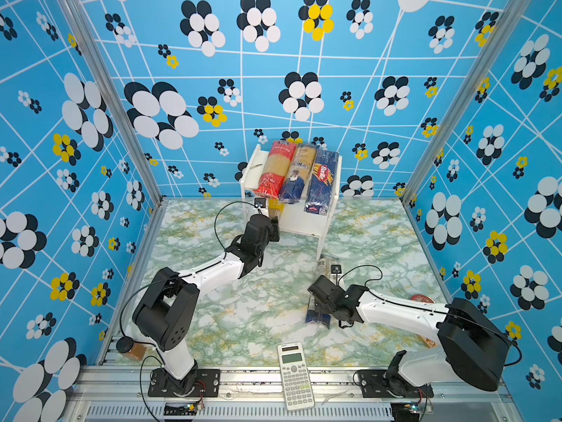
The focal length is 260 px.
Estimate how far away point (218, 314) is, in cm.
88.6
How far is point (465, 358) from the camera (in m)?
0.423
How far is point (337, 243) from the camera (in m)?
1.069
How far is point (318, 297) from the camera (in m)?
0.707
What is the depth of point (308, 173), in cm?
81.8
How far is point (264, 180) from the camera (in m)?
0.748
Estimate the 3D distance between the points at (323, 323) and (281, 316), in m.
0.142
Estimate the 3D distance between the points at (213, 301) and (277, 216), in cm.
37.5
